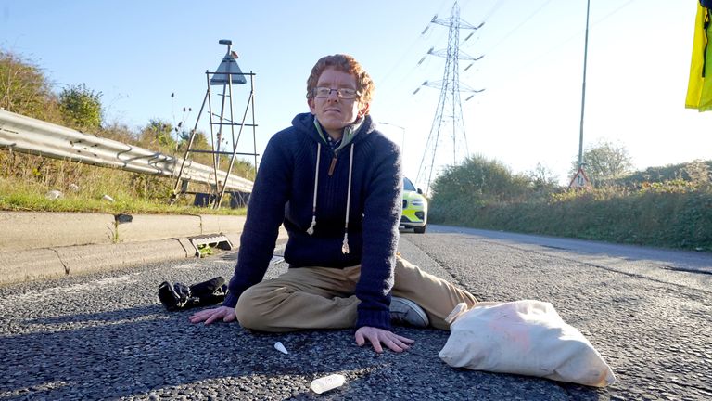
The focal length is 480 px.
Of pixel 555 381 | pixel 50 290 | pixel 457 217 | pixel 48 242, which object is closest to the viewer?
pixel 555 381

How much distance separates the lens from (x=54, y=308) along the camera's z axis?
2.38 m

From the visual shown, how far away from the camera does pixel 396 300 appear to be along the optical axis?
2.43 metres

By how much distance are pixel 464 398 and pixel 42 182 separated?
480 cm

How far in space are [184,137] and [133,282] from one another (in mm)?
9169

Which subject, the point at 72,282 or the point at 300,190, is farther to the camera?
the point at 72,282

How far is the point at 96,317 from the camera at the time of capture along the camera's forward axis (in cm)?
229

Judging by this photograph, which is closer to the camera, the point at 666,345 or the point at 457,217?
the point at 666,345

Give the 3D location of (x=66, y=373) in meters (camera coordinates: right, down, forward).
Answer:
(-0.95, 0.56, 1.55)

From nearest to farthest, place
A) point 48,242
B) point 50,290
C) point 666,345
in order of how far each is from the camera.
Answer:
point 666,345
point 50,290
point 48,242

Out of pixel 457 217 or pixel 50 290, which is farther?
pixel 457 217

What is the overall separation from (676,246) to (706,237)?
0.72 meters

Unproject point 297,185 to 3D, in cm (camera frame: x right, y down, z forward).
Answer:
(-31, -8, 254)

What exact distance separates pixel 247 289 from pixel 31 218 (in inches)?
74.7

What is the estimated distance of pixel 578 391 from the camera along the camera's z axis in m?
1.58

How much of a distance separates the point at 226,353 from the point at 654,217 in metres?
15.8

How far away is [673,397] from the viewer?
154cm

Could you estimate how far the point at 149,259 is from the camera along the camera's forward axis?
4.21 metres

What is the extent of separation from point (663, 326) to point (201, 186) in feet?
28.8

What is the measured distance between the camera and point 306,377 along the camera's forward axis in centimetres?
161

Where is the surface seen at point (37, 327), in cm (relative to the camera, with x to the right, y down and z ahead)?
(-138, 55, 206)

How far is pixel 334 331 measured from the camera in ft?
7.34

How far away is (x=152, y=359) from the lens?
173 centimetres
